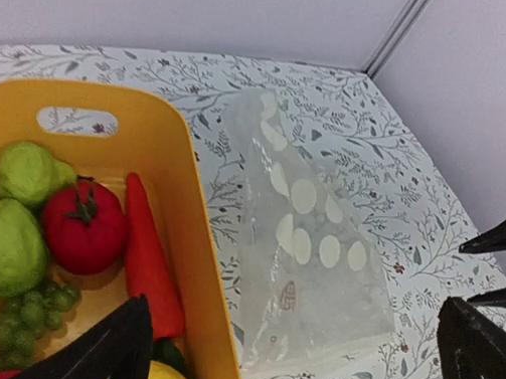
If the gripper must avoid moving toward the green apple, should it shift right or left in the camera image?
Answer: Right
To crop the green apple out of this picture while leaving the red pepper near column 147, row 257 in, which edge, left or right, should the crop come from?
Answer: Left
If someone said the camera shows the tomato near column 80, row 226 on the gripper's right, would you disagree or agree?
Answer: Disagree
Seen through the back of a slide of this image, which side holds the red pepper near column 147, row 257, left or right?
Answer: Right
Assuming they are the same real size, which would fill less of this camera's frame, the green apple or the red pepper near column 147, row 257?
Answer: The red pepper
If the camera may only move in a straight line, which of the red pepper near column 147, row 257 or the green apple is the longer trip to bump?
Answer: The red pepper
